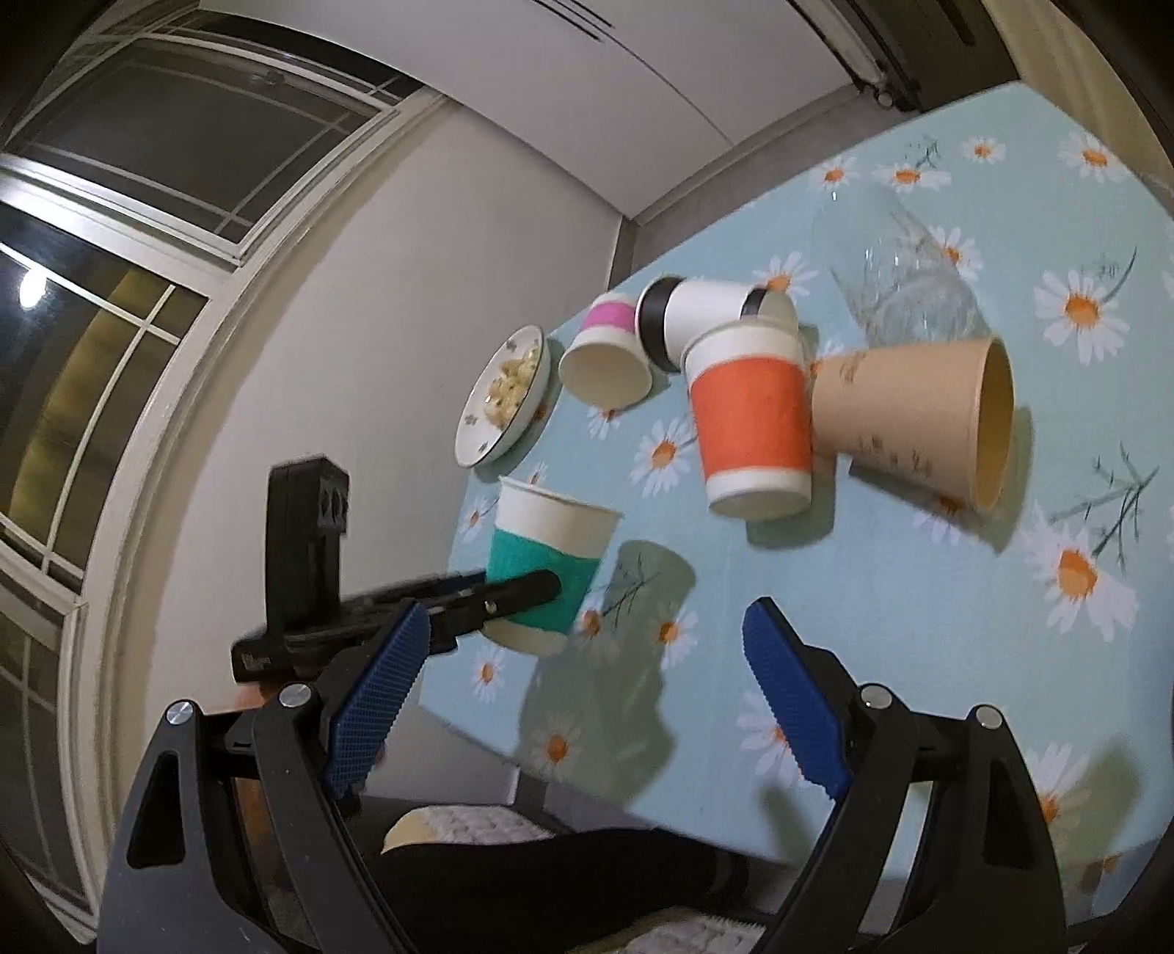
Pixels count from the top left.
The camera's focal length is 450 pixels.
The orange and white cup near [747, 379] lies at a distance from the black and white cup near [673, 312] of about 8.8 centimeters.
